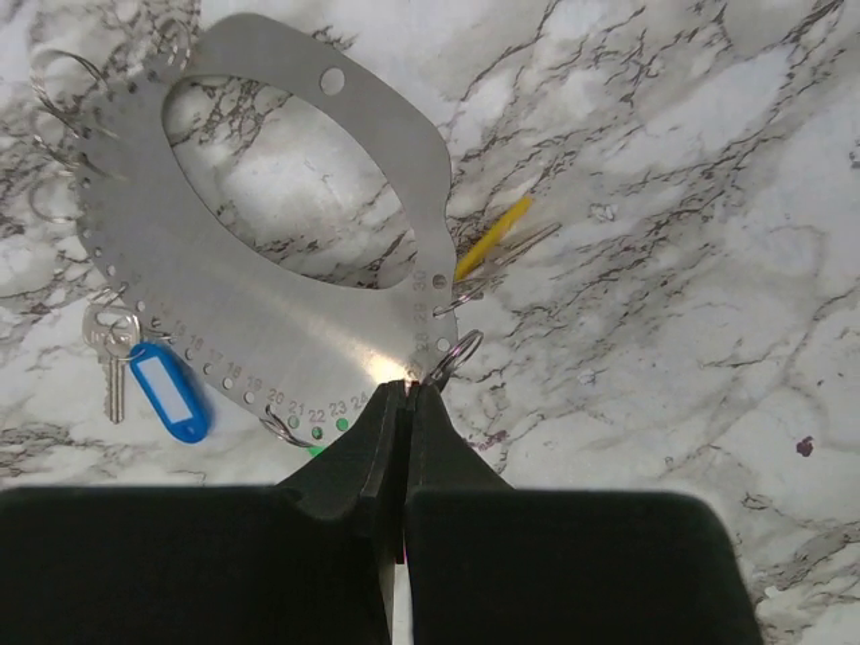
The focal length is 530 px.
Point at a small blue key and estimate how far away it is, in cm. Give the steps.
Position in the image: (180, 409)
Edge pixels: (140, 342), (200, 440)
Apparent span = sqrt((200 - 140)**2 + (440 - 342)**2) = 115 px
Actual span ~ 4.9 cm
Depth = focal length * actual span / apparent span = 530 * 4.9 / 115 = 22.6 cm
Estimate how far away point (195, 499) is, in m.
0.033
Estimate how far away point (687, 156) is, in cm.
20.4
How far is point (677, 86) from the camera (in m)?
0.198
